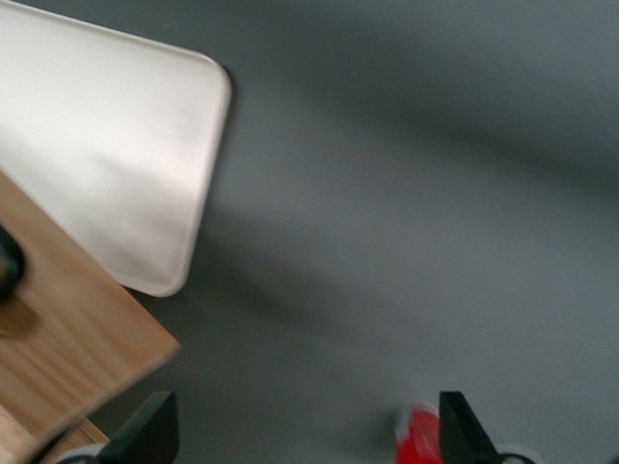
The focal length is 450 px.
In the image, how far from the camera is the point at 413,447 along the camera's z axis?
0.404 metres

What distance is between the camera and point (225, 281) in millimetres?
508

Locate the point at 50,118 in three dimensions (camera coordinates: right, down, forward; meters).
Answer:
(-0.295, -0.130, 0.523)

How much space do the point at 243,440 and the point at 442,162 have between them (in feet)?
1.291

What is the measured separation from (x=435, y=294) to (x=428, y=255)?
43mm

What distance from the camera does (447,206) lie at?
45.3cm

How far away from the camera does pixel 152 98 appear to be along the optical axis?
1.632ft

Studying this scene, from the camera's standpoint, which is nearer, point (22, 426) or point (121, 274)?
point (22, 426)

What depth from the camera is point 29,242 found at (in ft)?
1.040

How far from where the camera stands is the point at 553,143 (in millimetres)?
428

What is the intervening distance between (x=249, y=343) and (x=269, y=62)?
1.014 feet

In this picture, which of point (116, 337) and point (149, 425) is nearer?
point (149, 425)

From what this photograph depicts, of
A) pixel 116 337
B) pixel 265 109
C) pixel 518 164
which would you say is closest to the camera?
pixel 116 337

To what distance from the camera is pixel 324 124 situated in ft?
1.532

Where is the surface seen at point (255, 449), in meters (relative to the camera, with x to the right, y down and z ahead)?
(-0.065, 0.262, 0.525)

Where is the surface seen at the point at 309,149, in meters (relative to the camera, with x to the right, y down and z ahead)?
(0.000, -0.087, 0.473)

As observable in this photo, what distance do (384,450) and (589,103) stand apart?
1.401 ft

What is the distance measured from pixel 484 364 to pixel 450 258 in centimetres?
12.2

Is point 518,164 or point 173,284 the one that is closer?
point 518,164

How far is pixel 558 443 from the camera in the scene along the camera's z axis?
459 millimetres

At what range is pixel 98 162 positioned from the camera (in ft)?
1.701

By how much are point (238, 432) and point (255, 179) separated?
30.2cm

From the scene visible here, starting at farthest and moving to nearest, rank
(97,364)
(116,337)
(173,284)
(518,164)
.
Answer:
(173,284) → (518,164) → (116,337) → (97,364)
